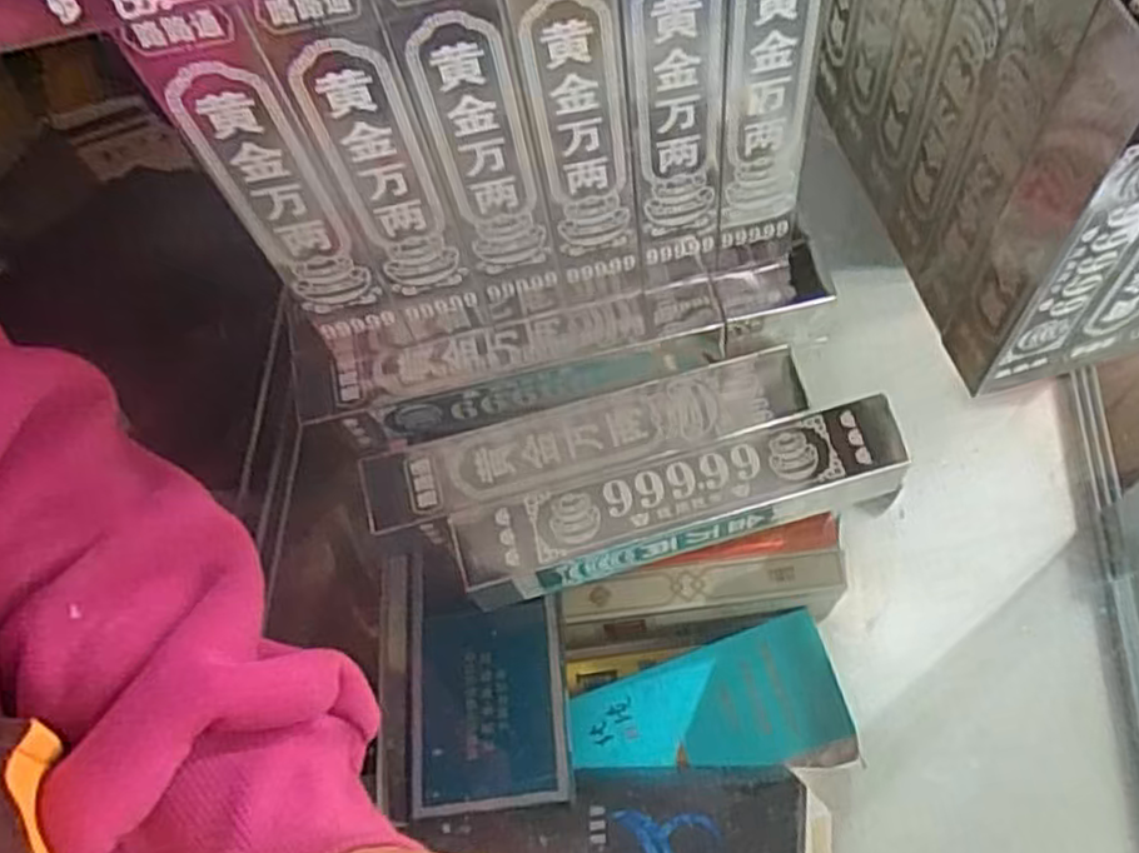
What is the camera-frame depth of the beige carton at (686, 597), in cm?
65.6
